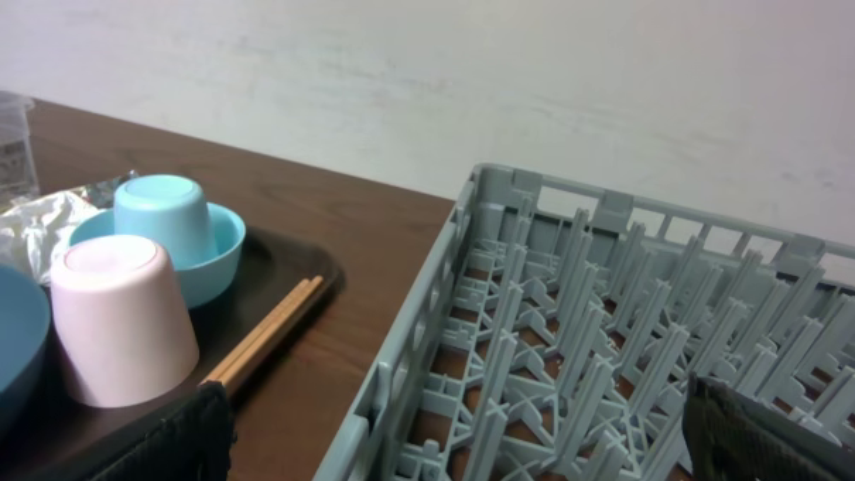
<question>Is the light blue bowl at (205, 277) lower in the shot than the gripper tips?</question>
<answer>No.</answer>
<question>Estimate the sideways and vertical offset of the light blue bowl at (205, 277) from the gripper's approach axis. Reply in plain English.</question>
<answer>The in-plane displacement from the gripper axis to the light blue bowl at (205, 277) amounts to 18.1cm left and 8.6cm down.</answer>
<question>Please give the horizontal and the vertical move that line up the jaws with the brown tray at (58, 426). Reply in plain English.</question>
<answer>21.9cm left and 12.3cm down in the end effector's frame.</answer>
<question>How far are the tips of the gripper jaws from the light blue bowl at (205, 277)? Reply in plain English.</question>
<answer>The fingertips are 30.2cm from the light blue bowl at (205, 277).</answer>
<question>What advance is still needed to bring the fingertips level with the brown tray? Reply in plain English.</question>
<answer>11.8cm more.</answer>
